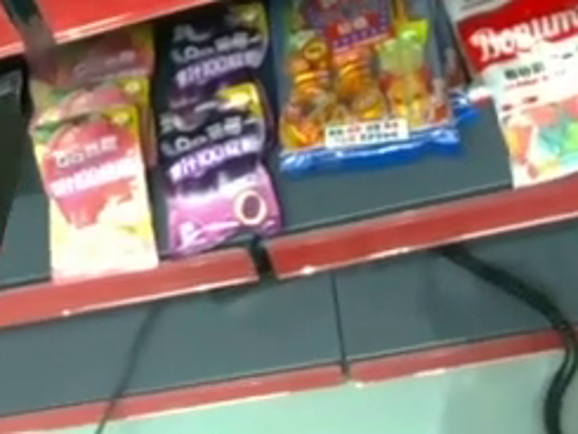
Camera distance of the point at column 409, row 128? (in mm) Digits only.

679

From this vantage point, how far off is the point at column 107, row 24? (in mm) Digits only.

360

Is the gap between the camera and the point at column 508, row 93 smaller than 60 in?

yep

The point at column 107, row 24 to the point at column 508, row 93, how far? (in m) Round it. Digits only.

0.42

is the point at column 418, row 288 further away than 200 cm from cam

nope

